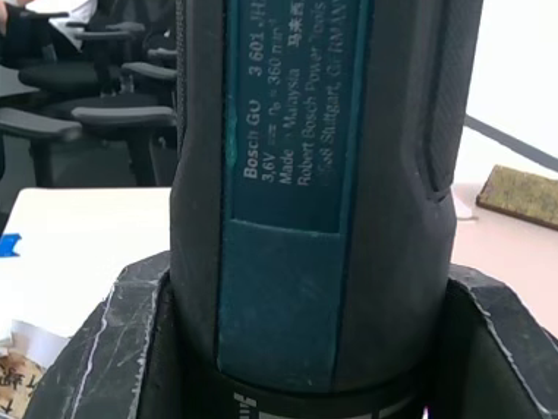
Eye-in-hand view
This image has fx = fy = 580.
Let me know the depth of point (x=277, y=126). Report lengths in m. A rough figure will do. Return JSON. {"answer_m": 0.06}
Find the distance between point (x=299, y=248) and the camera. Report lengths in m. A rough figure will do. Return JSON. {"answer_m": 0.06}
Please tell me the depth of point (x=544, y=371) as seen from the camera. Report lengths in m. A rough figure will do. Return JSON. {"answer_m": 0.06}
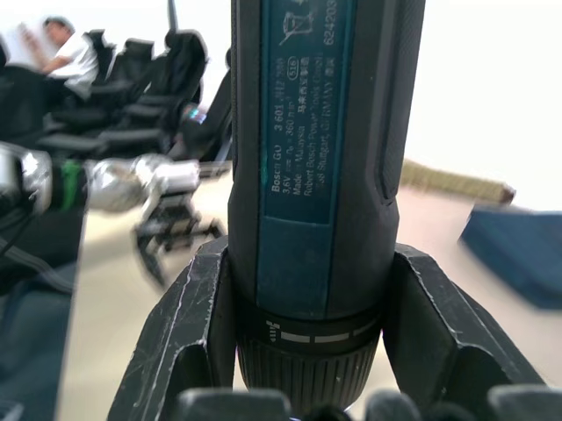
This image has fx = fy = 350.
Let me know the depth of point (x=267, y=361). Report lengths in m. A rough figure will do. Return JSON. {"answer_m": 0.08}
Find the distance between point (x=328, y=272) and the camera. Report lengths in m. A rough figure will do. Return JSON. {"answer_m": 0.06}
Please tell me the depth of point (x=319, y=236) as seen from the camera. Report lengths in m. A rough figure will do. Return JSON. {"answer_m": 0.06}
